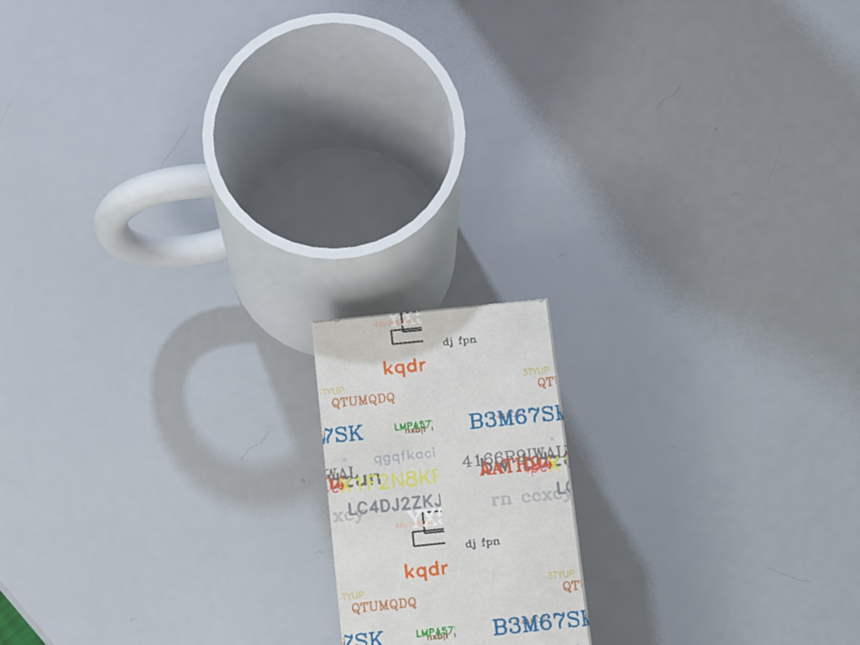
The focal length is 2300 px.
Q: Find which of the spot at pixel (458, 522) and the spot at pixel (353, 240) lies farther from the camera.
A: The spot at pixel (353, 240)
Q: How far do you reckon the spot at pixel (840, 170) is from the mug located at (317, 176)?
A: Approximately 17.2 cm
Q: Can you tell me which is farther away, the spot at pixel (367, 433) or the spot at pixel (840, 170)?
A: The spot at pixel (840, 170)
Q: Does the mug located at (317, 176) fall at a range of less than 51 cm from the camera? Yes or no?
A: No
